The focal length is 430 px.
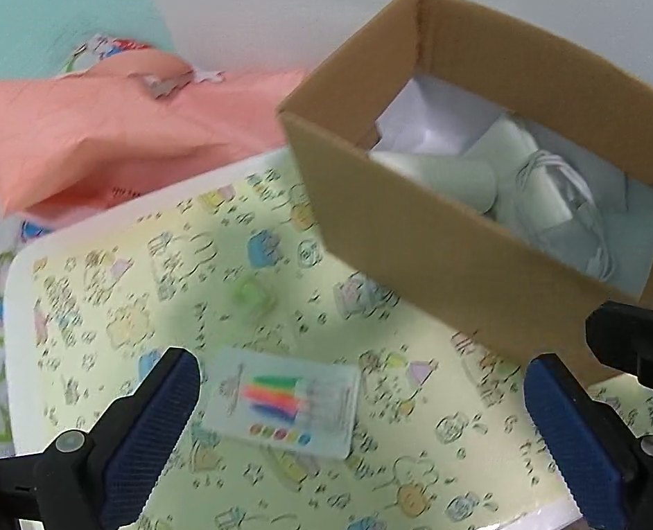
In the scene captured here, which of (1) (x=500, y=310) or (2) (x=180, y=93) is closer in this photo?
(1) (x=500, y=310)

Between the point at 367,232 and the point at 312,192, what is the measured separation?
1.57 inches

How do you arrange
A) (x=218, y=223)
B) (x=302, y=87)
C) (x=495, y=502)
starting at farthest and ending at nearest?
(x=218, y=223)
(x=495, y=502)
(x=302, y=87)

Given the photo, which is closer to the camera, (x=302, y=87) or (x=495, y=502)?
(x=302, y=87)

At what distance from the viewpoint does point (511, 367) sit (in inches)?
11.17

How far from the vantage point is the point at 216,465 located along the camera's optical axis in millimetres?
285

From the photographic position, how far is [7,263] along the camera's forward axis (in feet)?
1.238

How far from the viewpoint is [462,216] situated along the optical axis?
163 mm

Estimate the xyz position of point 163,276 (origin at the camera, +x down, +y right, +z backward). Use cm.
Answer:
(1.1, -13.6, -33.8)

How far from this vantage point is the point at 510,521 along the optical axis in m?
0.249

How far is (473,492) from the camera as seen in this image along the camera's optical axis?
26.0 centimetres

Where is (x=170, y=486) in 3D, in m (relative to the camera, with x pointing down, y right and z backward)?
(0.171, -0.120, -0.279)

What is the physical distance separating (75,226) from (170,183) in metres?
0.105

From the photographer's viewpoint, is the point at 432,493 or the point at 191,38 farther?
the point at 191,38

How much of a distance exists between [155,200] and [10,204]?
0.447ft

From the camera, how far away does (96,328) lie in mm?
325

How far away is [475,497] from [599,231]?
8.15 inches

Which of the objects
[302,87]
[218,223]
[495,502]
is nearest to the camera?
[302,87]

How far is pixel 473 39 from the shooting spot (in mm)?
224

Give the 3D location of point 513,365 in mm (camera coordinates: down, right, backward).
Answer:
(76, 134, -283)

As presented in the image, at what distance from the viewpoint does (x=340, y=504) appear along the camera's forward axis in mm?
270

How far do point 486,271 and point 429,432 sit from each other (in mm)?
146

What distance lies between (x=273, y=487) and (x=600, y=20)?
1.444 feet
